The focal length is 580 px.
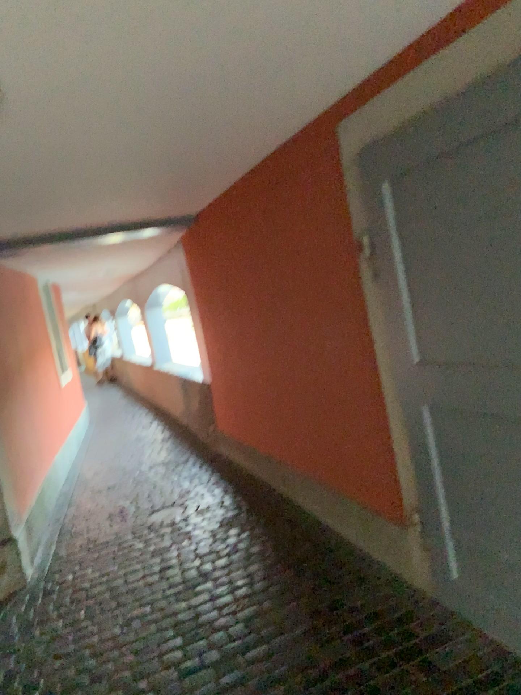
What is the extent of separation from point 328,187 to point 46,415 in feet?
11.0

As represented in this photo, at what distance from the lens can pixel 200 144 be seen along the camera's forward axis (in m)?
2.51

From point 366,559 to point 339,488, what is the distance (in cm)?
39

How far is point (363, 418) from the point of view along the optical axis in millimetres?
2699

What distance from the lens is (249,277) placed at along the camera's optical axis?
3.66 metres

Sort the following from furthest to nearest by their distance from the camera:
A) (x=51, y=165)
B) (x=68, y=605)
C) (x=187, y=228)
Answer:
(x=187, y=228) → (x=68, y=605) → (x=51, y=165)

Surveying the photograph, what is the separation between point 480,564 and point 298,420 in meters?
1.49

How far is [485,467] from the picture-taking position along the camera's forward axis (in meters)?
1.94

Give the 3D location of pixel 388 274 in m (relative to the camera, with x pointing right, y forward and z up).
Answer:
(0.50, 2.23, 0.25)

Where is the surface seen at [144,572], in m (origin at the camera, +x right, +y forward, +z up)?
(-0.63, 3.16, -1.28)

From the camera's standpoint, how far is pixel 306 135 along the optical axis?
8.65ft

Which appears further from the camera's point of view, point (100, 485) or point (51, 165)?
point (100, 485)

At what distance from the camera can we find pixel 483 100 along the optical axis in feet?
5.32

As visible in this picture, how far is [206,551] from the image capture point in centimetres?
327

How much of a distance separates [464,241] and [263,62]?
0.84m

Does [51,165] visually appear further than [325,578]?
No

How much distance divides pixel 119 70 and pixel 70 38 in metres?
0.24

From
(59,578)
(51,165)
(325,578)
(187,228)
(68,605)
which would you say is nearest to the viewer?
(51,165)

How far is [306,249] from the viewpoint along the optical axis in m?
2.87

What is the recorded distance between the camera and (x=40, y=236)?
385cm

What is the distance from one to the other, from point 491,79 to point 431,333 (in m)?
0.85

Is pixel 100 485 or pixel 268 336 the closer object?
pixel 268 336

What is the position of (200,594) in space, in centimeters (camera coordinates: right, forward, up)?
(-29, 282, -125)
